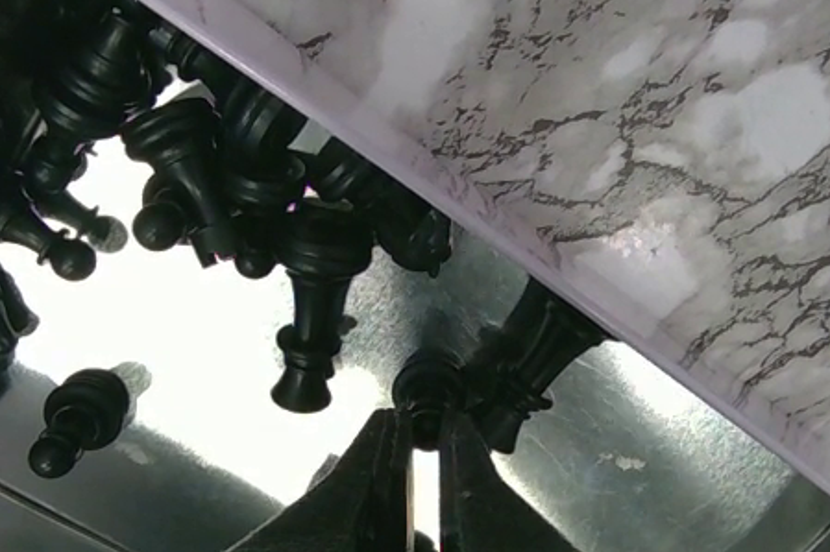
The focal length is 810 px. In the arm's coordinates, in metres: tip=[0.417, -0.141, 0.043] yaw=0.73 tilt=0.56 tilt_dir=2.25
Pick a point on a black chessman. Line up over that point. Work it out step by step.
Black chessman: at (322, 246)
Spot straight below the gripper: (427, 390)
Offset right in the picture ≈ -0.018 m
Offset up in the picture ≈ 0.034 m
Picture right, in the arm's axes = (cos(yaw), sin(yaw)) = (cos(0.73), sin(0.73)) = (0.745, 0.667)
Picture up, in the arm's axes = (-sin(yaw), cos(yaw)) = (-0.667, 0.745)
Move = offset right · picture right + offset up · picture up = -0.018 · (0.745, 0.667) + 0.034 · (-0.667, 0.745) = (-0.036, 0.013) m
New position = tip + move = (0.417, -0.141) + (-0.036, 0.013) = (0.381, -0.128) m
Length of the move = √((-0.036)² + 0.013²) = 0.038 m
Lined up already (within 0.02 m)? 0.038 ≥ 0.02, so no
